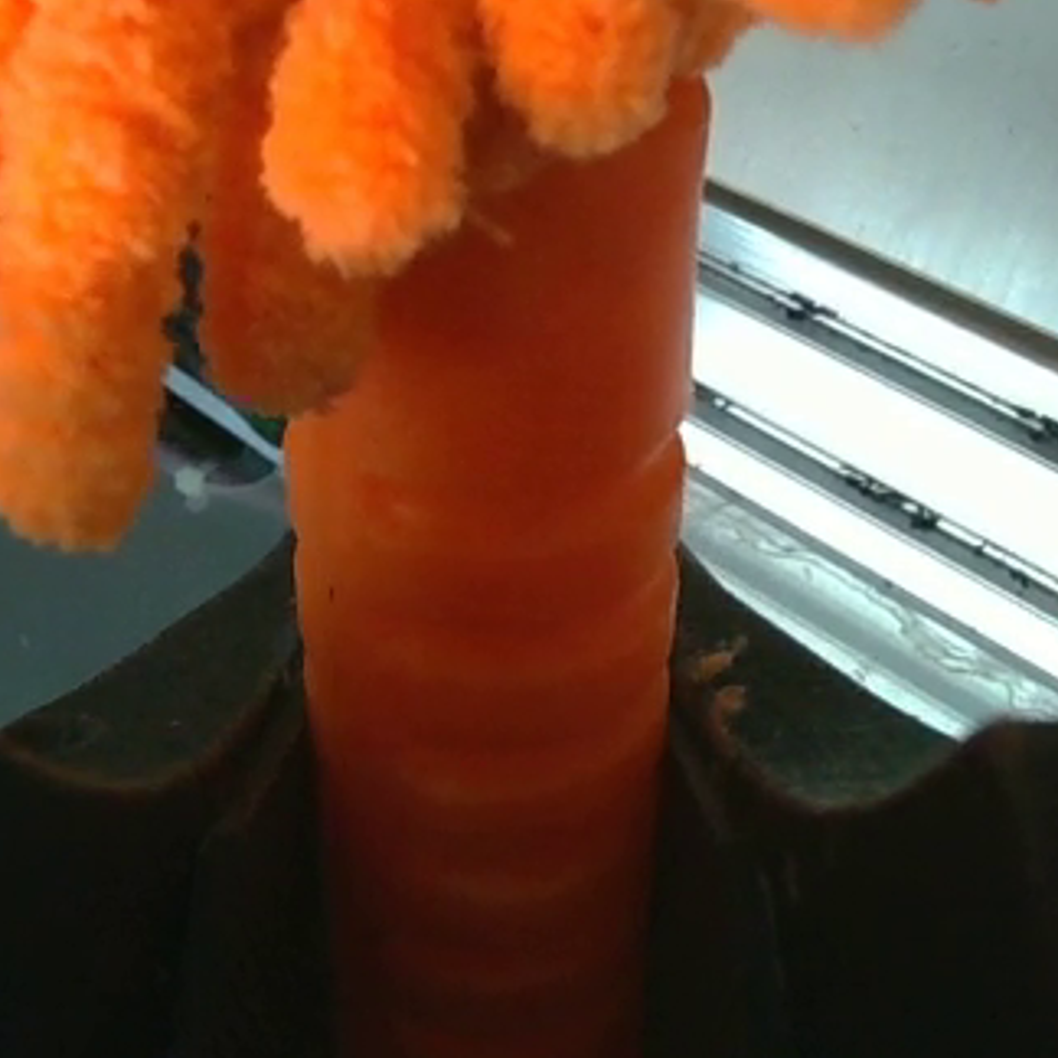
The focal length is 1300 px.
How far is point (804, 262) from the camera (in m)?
0.285
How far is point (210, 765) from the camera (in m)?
0.067
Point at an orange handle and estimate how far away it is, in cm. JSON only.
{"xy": [488, 491], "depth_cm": 7.5}
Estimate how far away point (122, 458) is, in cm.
6.1
